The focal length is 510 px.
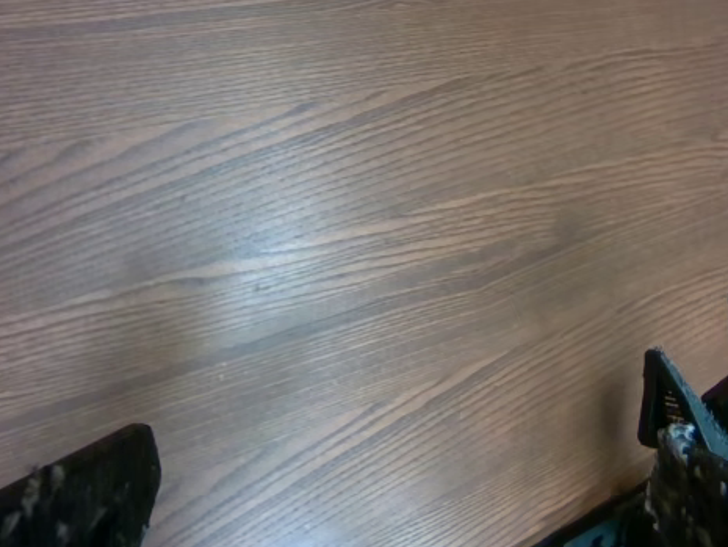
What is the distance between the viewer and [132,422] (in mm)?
422

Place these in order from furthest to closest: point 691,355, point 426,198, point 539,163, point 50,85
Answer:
point 691,355 > point 539,163 > point 426,198 > point 50,85

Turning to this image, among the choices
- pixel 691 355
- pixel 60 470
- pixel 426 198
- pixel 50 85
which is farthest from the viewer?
pixel 691 355

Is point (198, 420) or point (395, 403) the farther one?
point (395, 403)

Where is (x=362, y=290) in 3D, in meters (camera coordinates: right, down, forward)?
(0.000, 0.016, 0.478)

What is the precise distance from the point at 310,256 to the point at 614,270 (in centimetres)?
34.9

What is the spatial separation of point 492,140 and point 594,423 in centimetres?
33.2

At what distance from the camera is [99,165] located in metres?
0.425

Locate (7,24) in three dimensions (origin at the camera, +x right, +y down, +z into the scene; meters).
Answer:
(-0.270, -0.190, 0.413)

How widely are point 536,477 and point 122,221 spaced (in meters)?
0.464

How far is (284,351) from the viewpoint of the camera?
1.497 ft

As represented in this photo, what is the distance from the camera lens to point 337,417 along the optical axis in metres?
0.466

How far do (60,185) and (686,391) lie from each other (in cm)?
48.7

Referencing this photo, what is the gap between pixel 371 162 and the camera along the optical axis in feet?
1.597

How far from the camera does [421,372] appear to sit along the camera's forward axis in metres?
0.491

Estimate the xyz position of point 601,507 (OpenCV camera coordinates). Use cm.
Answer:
(26.4, 26.0, 53.8)

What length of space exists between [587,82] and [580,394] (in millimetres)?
355

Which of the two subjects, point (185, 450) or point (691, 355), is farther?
point (691, 355)

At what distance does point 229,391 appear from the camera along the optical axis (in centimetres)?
44.3

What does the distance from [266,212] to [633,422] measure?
1.534ft

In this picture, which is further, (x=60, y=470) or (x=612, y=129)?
(x=612, y=129)

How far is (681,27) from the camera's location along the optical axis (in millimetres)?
609

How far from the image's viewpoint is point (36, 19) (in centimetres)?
41.8
